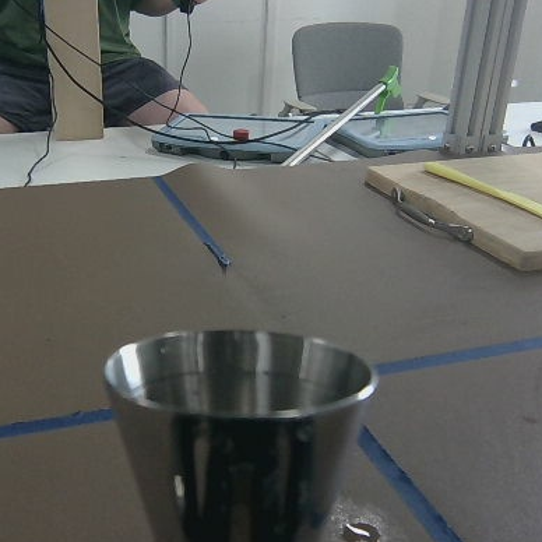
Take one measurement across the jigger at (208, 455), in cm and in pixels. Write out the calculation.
Actual size ~ 5.7 cm
Opposite edges: (127, 455), (347, 455)
Apparent size = 347 - 127 = 220 px
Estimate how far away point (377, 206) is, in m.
0.628
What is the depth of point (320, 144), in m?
1.108
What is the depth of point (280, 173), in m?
0.724
